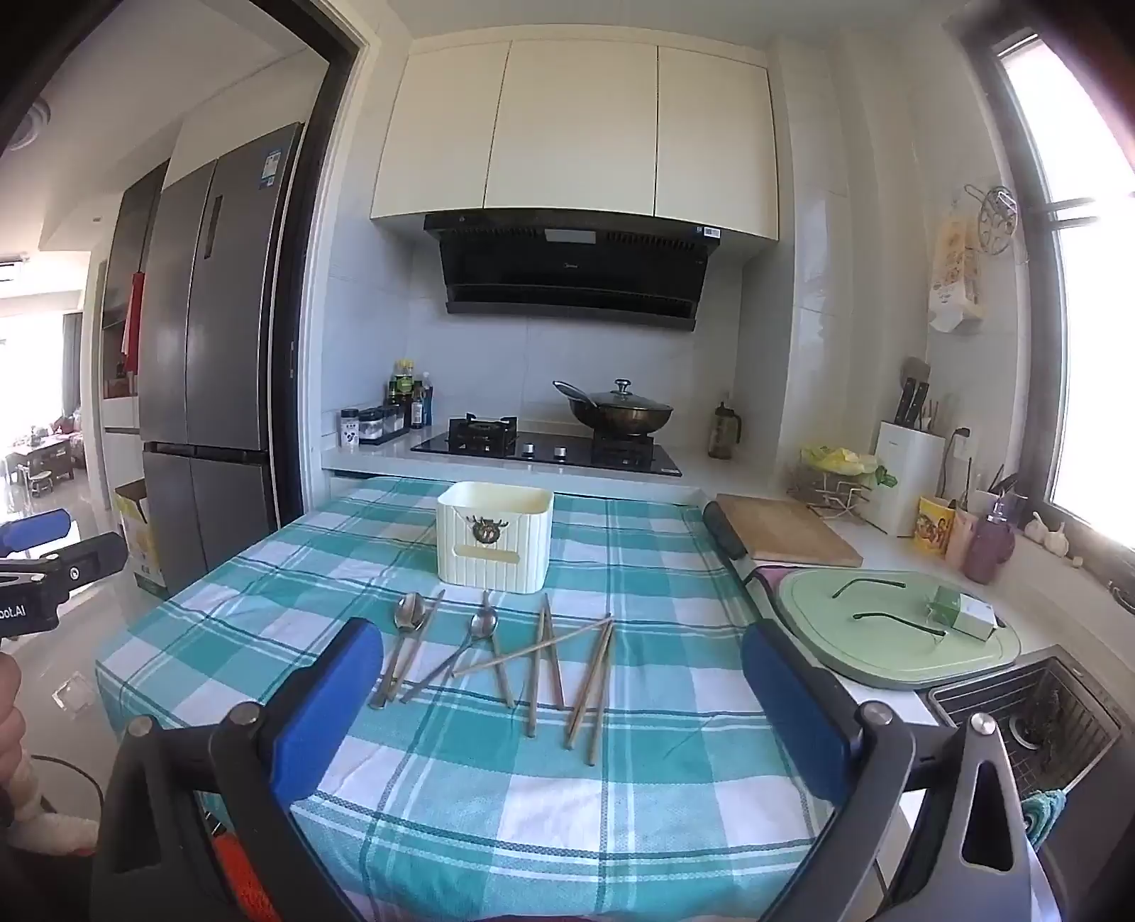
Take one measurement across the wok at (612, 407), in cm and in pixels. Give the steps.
Real size ≈ 29.8 cm
Edges: (570, 407), (672, 407)
Size in the image = 672 − 570 = 102 px
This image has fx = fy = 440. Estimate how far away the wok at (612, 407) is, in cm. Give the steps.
Depth = focal length × real size ÷ size in the image = 440 × 29.8 ÷ 102 = 128.5 cm
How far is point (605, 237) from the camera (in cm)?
115.4
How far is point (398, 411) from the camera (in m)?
1.349
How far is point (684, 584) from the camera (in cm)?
67.4
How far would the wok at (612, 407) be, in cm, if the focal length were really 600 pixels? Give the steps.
Depth = focal length × real size ÷ size in the image = 600 × 29.8 ÷ 102 = 175.3 cm
